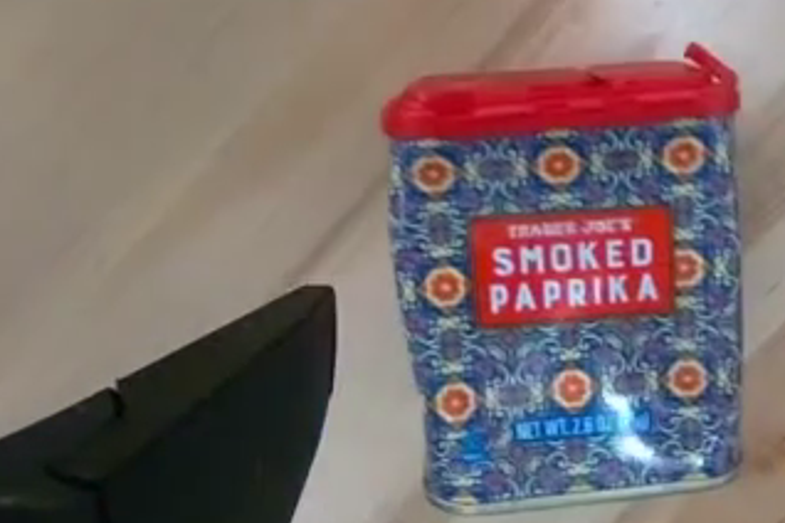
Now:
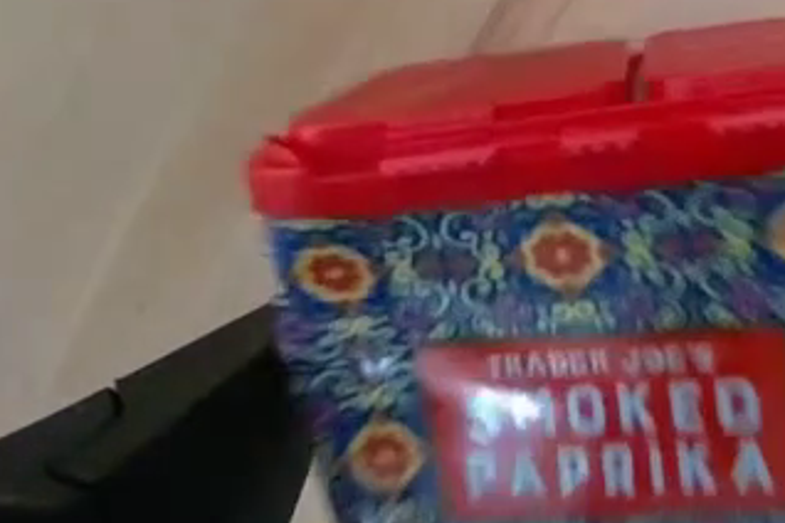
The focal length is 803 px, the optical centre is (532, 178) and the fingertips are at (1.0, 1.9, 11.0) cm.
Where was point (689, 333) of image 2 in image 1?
[618, 211]
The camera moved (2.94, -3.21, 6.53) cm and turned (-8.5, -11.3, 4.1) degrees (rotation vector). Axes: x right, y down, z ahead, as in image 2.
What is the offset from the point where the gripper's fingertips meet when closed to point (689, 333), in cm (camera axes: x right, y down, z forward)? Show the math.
Same point in image 1: (618, 211)
Lens distortion: small
With the camera's turn undone = (618, 211) rotated by (8.5, 11.3, -4.1) degrees = (783, 78)
Shift in y = 78 - 333 = -255 px
Pixels from centre = 78 - 178 = -100 px
Depth = (focal length · move down - pixels from centre · move ahead) / shift = (803 · (-3.21) - (-100) · 6.53) / (-255) = (-2577.63 - (-653)) / (-255) = -1924.63 / (-255) = 7.5 cm
Right of the camera = (x - centre x) · depth / focal length = (689 - 532) · 7.5 / 803 = 1.5 cm
Down from the camera = (y - centre y) · depth / focal length = (333 - 178) · 7.5 / 803 = 1.4 cm
Offset = (right, down, depth) - fingertips = (1.5, 1.4, 7.5) - (1.0, 1.9, 11.0) = (0.5, -0.5, -3.5) cm
If I closed now, would that point be between the fingertips? maybe
